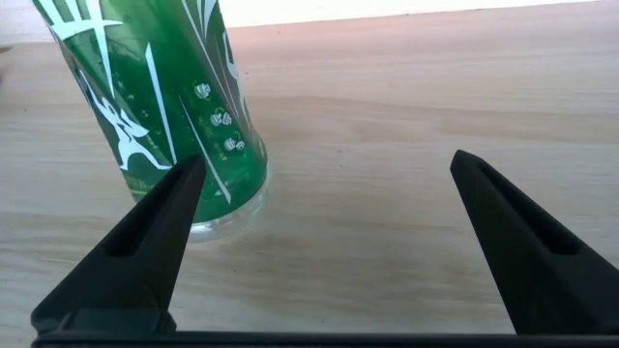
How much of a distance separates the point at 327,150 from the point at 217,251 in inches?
3.81

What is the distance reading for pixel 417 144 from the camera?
0.683 ft

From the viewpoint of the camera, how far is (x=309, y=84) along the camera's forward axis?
0.286 meters

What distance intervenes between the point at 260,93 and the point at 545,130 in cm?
21.9

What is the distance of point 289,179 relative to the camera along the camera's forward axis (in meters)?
0.195

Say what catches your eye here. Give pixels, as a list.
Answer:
- green bottle (165,106)

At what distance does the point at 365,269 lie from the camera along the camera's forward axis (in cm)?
14.4

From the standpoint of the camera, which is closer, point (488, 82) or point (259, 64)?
point (488, 82)

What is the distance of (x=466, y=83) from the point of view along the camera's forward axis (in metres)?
0.263

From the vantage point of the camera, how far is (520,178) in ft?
0.578

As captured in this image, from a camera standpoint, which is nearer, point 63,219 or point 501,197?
point 501,197

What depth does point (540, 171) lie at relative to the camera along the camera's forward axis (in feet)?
0.584

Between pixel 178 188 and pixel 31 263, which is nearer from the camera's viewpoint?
pixel 178 188

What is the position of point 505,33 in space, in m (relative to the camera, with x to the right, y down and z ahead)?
(0.208, -0.149, 0.330)

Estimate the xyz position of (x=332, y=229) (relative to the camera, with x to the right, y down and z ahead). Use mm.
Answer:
(12, 28, 163)

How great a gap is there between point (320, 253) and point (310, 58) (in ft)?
0.782

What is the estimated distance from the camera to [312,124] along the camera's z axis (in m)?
0.239

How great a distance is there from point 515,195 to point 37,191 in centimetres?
27.1
